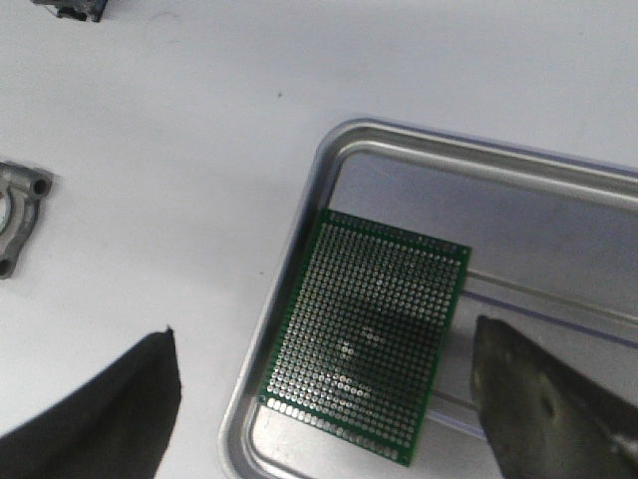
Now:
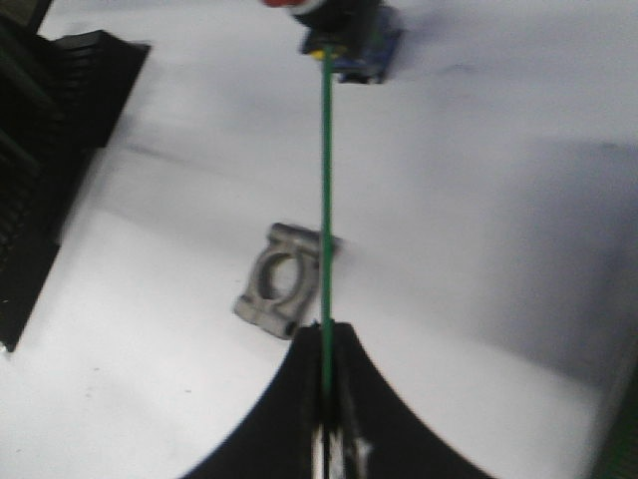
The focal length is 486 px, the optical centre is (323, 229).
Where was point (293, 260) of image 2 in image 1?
[4, 198]
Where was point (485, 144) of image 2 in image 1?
[187, 86]
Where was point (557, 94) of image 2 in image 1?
[243, 46]
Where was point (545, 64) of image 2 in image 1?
[236, 19]
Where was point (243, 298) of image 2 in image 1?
out of view
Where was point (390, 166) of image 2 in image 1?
[104, 103]
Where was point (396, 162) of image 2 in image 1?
[109, 99]
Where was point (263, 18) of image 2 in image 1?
out of view
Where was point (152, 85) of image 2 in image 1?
out of view
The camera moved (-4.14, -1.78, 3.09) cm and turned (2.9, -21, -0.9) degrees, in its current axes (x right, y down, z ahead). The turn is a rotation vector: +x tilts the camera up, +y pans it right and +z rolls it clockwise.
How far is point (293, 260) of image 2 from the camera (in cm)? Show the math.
Same point in image 1: (4, 198)
Lens distortion: small
Corrected for the turn = (4, 198) rotated by (-2.9, 21, 0.9) degrees = (218, 223)
Disparity in x = 218 - 293 = -75 px
Pixels from centre = 218 - 323 = -105 px
Depth = (focal length * move right - pixels from centre * move ahead) / disparity = (486 * (-4.14) - (-105) * 3.09) / (-75) = (-2012.04 - (-324.45)) / (-75) = -1687.59 / (-75) = 22.5 cm
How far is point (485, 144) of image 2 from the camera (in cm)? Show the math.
Same point in image 1: (187, 86)
Lens distortion: small
Corrected for the turn = (187, 86) rotated by (-2.9, 21, 0.9) degrees = (371, 116)
Disparity in x = 371 - 485 = -114 px
Pixels from centre = 371 - 323 = 48 px
Depth = (focal length * move right - pixels from centre * move ahead) / disparity = (486 * (-4.14) - 48 * 3.09) / (-114) = (-2012.04 - 148.32) / (-114) = -2160.36 / (-114) = 19.0 cm
